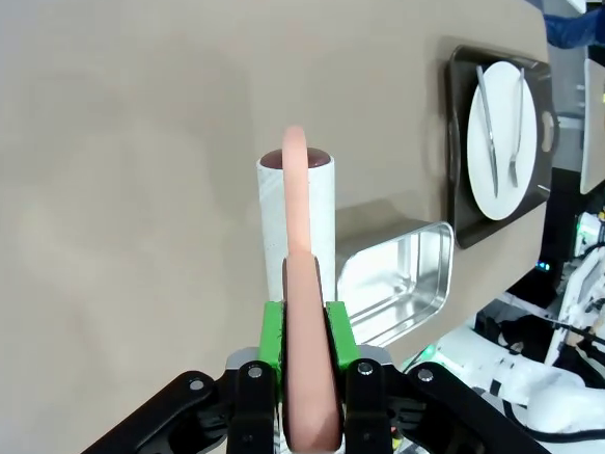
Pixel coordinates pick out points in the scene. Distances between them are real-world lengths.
> Distance, point x=32, y=278 to point x=589, y=91?
About 72.1 inches, straight-line.
> Which is nearer in depth, point x=589, y=91 or point x=594, y=212?
It's point x=589, y=91.
> Pick the nearer of point x=431, y=78 and point x=457, y=250.
Point x=431, y=78 is the nearer one.
> Is point x=32, y=278 further back in the scene than point x=477, y=44?
no
> Tell me the distance from the viewpoint to point x=299, y=279.
6.1 inches from the camera.
> distance point x=299, y=279 and point x=457, y=250
Roughly 18.5 inches in a straight line.
> Could you tell me how far apart point x=594, y=212 and point x=477, y=44 really are?
Estimated: 63.1 inches.
